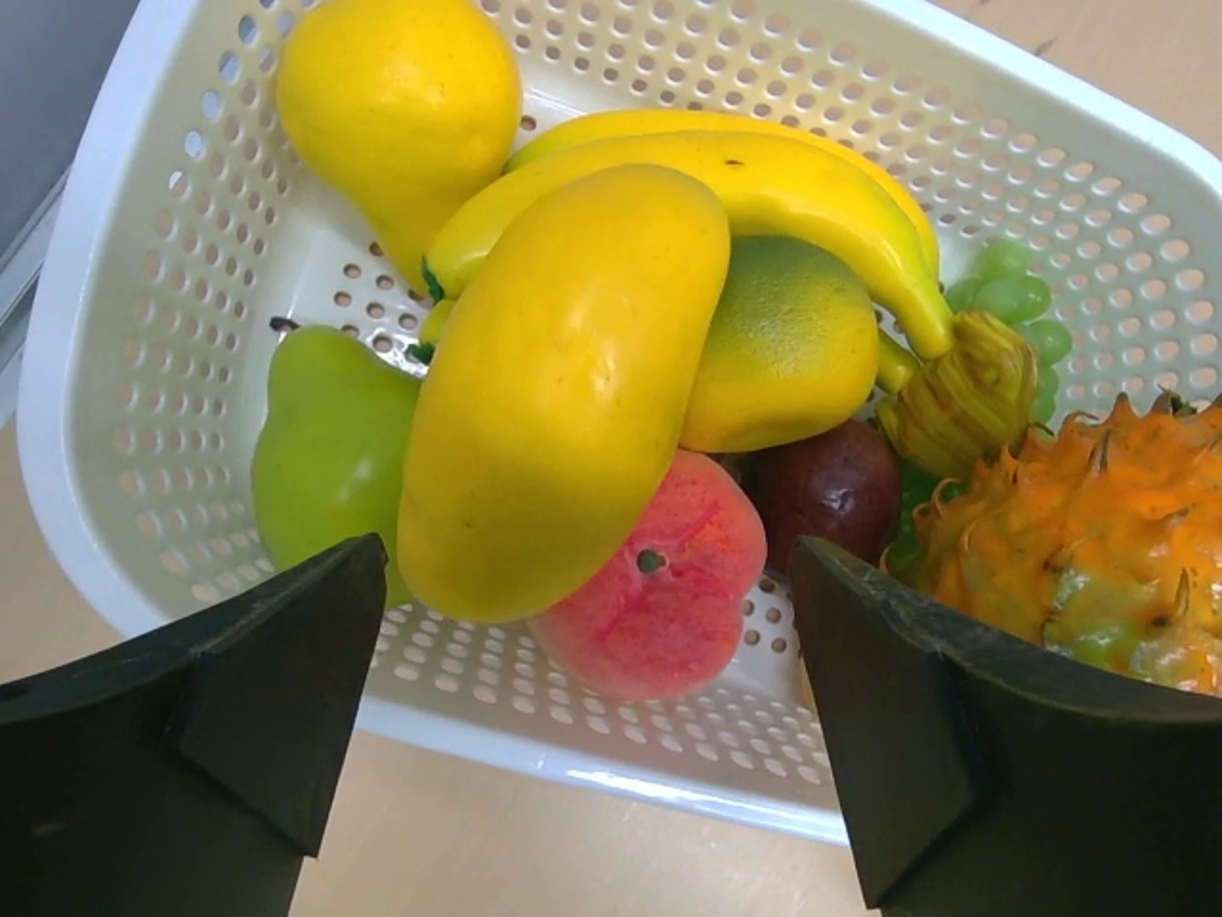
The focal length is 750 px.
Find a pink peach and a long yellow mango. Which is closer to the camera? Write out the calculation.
Pink peach: at (661, 583), depth ≈ 21.7 cm
Long yellow mango: at (554, 383), depth ≈ 16.0 cm
Depths: 16.0 < 21.7
Closer: long yellow mango
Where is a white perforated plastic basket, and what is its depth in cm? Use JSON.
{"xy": [573, 755], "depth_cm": 19.8}
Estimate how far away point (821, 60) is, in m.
0.237
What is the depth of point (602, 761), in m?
0.200
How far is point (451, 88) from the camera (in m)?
0.205
